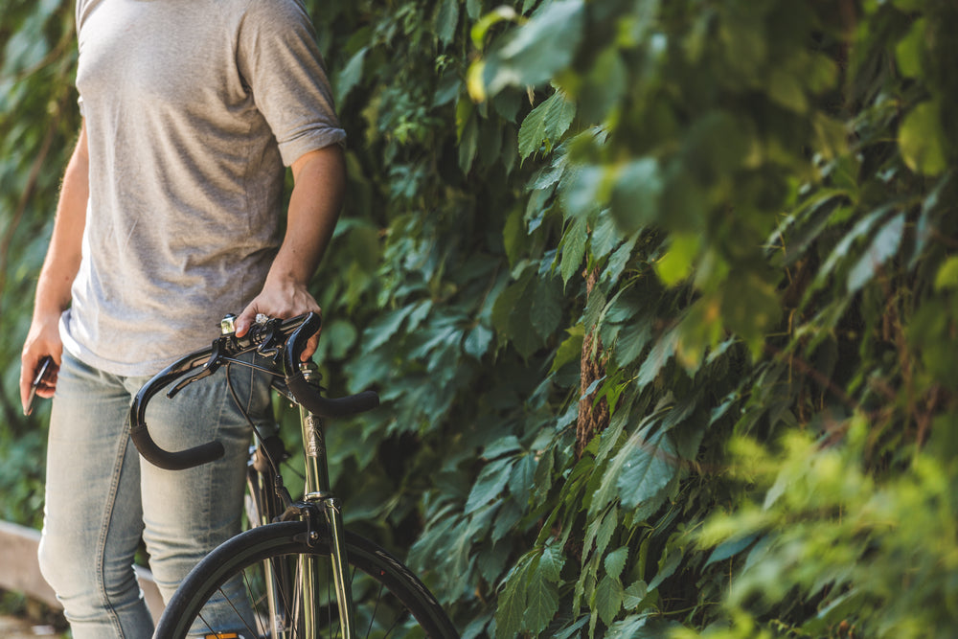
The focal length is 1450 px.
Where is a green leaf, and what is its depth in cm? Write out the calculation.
Location: (645, 467)
Endpoints: (627, 508), (663, 429)
Span in the image = sqrt((663 - 627)^2 + (508 - 429)^2) = 87 px
Physical span: about 12.0 cm
Depth = focal length * physical span / span in the image = 1450 * 12.0 / 87 = 200.0 cm
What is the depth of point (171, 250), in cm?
228.0
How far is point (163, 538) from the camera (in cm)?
229.2
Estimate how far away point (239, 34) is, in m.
2.259
